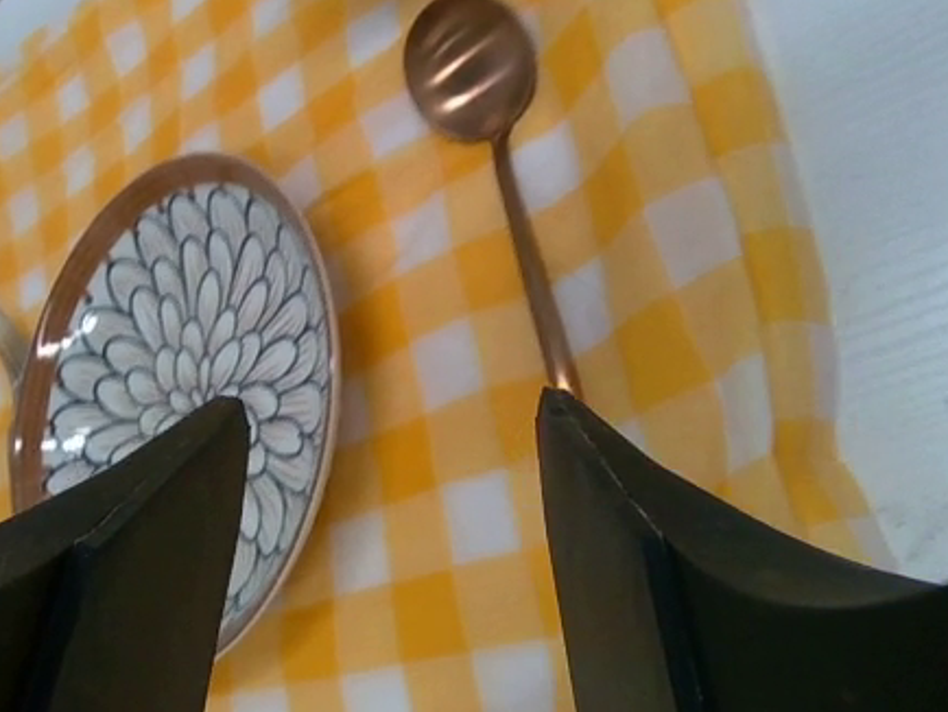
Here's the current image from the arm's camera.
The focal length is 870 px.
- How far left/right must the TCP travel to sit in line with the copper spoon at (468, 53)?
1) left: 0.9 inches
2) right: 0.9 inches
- 2
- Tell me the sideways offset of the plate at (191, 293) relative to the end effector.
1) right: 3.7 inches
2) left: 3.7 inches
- 2
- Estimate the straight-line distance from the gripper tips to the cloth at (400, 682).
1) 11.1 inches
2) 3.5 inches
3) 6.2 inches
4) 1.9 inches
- 3
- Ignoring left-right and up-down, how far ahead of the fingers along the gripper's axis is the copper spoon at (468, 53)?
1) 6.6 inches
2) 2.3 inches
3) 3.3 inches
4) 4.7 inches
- 1
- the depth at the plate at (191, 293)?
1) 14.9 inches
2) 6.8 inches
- 1
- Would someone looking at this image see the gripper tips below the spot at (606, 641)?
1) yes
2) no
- 2
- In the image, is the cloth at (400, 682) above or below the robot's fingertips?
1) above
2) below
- 2
